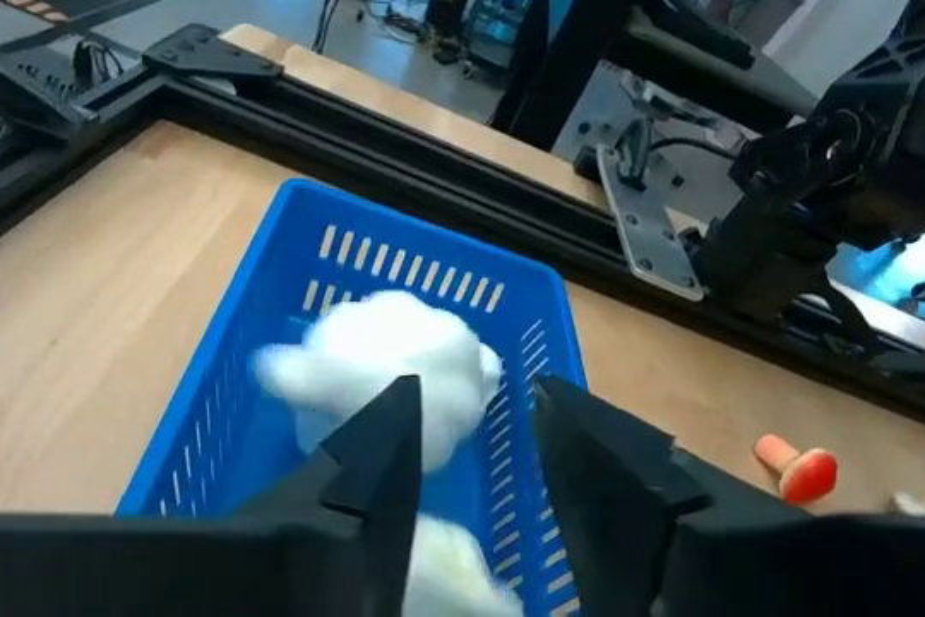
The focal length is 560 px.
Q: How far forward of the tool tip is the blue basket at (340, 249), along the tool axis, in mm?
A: The approach depth from the fingertips to the blue basket at (340, 249) is about 111 mm.
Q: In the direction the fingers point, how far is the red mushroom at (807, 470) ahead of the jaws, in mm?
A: The axial distance from the jaws to the red mushroom at (807, 470) is 119 mm.
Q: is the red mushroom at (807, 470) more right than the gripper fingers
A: Yes
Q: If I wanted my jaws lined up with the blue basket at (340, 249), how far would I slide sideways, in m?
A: In the left-right direction, the blue basket at (340, 249) is displaced from the claw by 0.045 m left.
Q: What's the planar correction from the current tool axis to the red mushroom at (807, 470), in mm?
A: The sideways and vertical offset from the gripper's axis to the red mushroom at (807, 470) is 165 mm right and 100 mm down.
